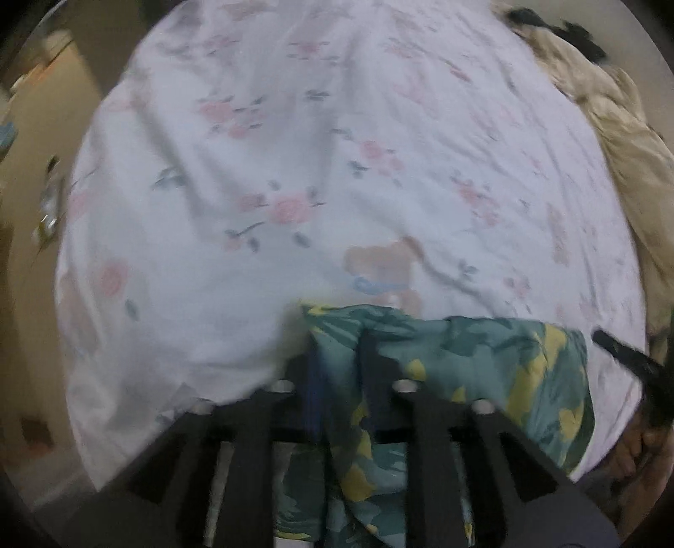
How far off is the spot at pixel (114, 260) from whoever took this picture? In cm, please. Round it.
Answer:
10 cm
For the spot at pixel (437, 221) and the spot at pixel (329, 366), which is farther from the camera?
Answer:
the spot at pixel (437, 221)
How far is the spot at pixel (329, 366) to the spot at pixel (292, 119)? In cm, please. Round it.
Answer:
15 cm
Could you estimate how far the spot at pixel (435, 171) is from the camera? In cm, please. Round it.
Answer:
17 cm
